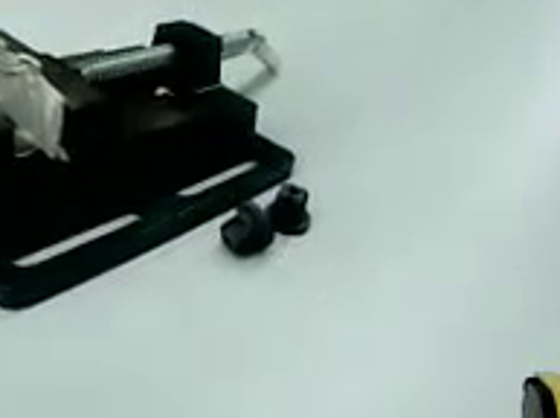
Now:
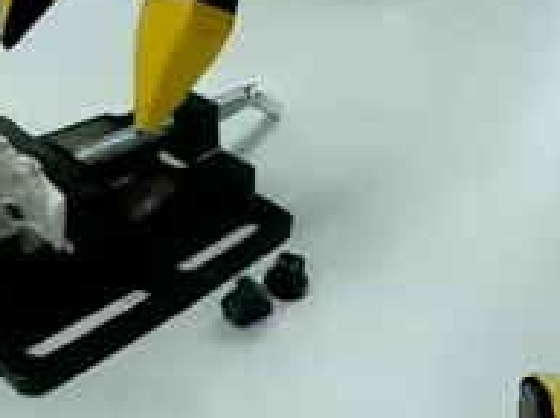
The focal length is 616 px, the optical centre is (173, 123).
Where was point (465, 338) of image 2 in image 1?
[472, 287]
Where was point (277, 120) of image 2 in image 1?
[274, 74]
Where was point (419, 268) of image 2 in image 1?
[422, 219]
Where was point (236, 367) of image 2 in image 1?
[234, 298]
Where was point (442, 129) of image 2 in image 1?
[440, 99]
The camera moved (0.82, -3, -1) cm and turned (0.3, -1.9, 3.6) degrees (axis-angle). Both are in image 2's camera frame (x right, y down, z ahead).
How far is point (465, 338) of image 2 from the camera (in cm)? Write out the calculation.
Same point in image 1: (472, 287)
Lens distortion: too large to triangulate
Estimated depth ≈ 21.9 cm
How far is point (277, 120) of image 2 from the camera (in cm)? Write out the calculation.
Same point in image 1: (274, 74)
Lens distortion: small
Corrected for the turn = (274, 74) rotated by (-0.3, 1.9, -3.6) degrees = (292, 70)
Parallax in y = 70 − 120 = -50 px
Pixels from centre = 70 − 123 = -53 px
Depth = (focal length × move down − pixels from centre × move ahead) / parallax = (616 × (-3) − (-53) × (-1)) / (-50) = (-1848 − 53) / (-50) = -1901 / (-50) = 38.0 cm
